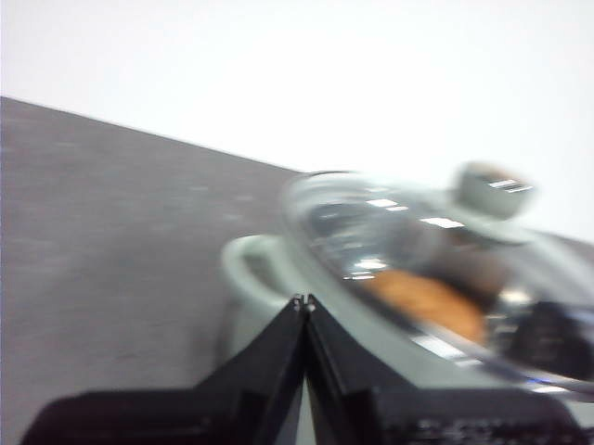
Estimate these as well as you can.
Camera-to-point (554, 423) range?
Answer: 5.2 centimeters
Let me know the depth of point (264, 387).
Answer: 7.8 centimeters
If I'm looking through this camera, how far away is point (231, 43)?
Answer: 69.3 centimeters
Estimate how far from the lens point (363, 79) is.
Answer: 74.5 centimeters
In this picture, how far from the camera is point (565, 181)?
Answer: 89.2 centimeters
